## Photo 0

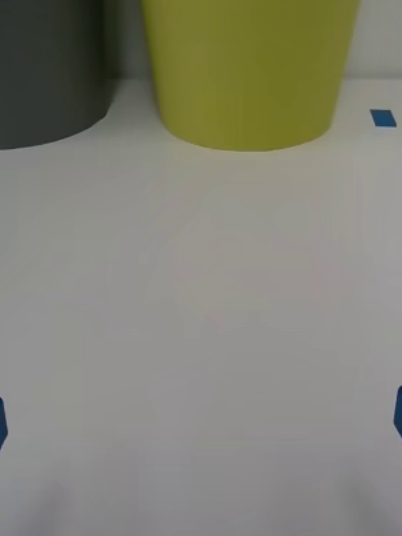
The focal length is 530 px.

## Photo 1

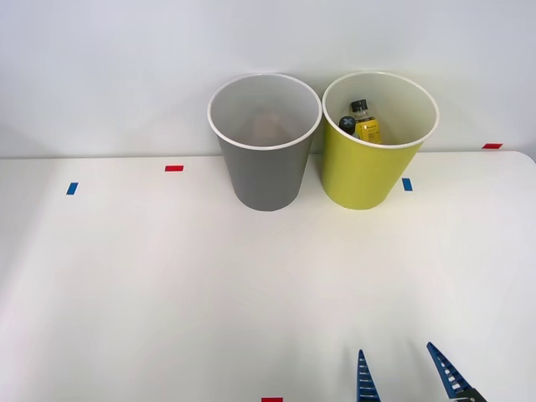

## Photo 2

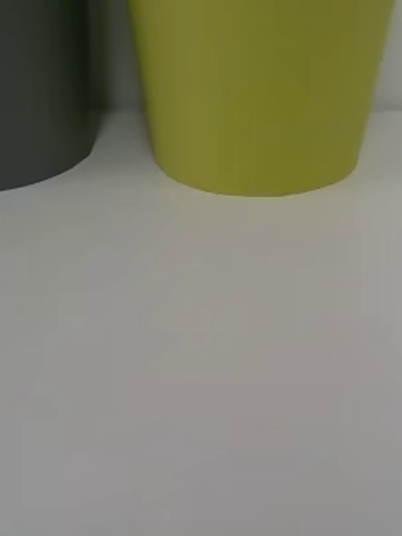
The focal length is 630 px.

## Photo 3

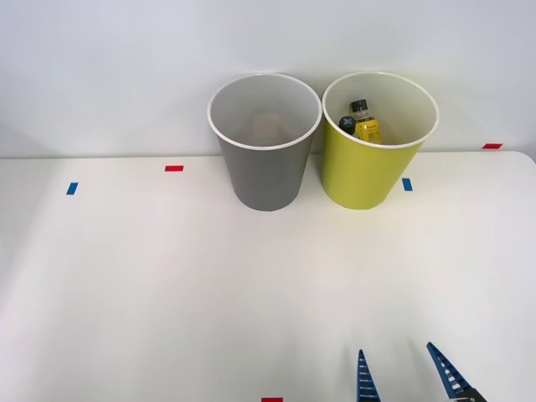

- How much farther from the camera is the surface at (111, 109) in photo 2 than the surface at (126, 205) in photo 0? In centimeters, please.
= 22.0
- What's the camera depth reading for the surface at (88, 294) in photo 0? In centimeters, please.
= 29.1
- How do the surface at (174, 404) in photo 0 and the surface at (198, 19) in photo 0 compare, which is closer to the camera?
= surface at (174, 404) in photo 0
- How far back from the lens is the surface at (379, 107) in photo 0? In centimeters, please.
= 48.6
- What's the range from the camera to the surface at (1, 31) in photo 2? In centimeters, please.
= 38.8
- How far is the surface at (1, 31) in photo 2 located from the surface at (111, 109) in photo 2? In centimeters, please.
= 19.8
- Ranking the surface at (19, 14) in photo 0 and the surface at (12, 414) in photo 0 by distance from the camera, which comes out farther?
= surface at (19, 14) in photo 0
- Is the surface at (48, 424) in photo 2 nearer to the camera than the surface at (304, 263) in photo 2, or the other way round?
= surface at (48, 424) in photo 2
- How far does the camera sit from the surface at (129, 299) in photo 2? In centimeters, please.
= 33.1
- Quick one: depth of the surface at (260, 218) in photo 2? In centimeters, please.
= 40.3
